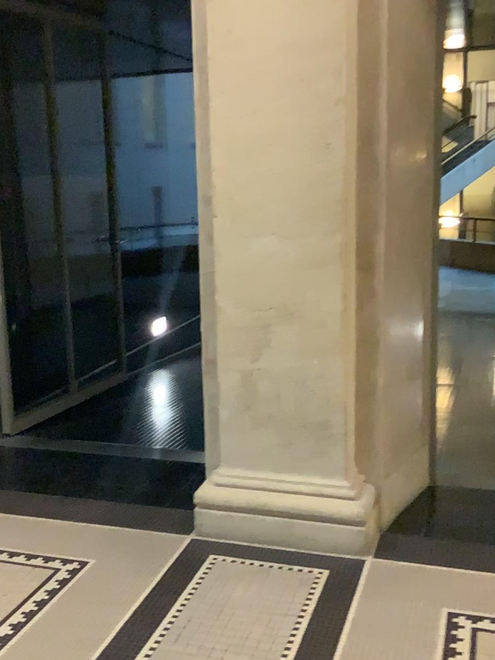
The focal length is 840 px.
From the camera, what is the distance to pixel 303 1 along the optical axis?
10.1 ft

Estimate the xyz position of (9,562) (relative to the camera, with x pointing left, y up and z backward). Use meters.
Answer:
(0.94, -0.92, -3.28)

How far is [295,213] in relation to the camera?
323 centimetres

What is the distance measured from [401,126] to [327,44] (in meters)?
0.54

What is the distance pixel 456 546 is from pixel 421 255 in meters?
1.19

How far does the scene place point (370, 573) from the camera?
10.3 ft

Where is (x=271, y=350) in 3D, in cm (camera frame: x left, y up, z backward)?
(-10, -8, -337)

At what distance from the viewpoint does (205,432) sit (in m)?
3.55

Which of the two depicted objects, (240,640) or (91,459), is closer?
(240,640)

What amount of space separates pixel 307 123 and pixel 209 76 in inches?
17.0

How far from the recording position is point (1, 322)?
469 centimetres

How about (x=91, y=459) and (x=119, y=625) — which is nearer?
(x=119, y=625)

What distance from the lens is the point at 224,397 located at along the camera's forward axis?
11.4 ft

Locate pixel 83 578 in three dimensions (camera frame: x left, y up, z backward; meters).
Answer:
(0.62, -0.93, -3.14)

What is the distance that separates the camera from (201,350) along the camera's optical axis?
3.52 metres

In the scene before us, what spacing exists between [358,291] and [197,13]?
49.3 inches

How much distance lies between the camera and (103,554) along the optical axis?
333 centimetres

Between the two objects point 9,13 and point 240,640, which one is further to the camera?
point 9,13

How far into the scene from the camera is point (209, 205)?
3345 millimetres

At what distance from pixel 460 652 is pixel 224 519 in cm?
114

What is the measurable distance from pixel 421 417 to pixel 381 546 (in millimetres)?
711
